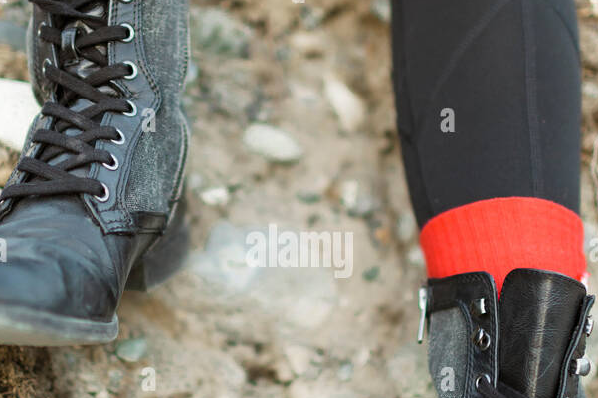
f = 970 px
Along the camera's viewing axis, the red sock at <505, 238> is 55.9 centimeters out.
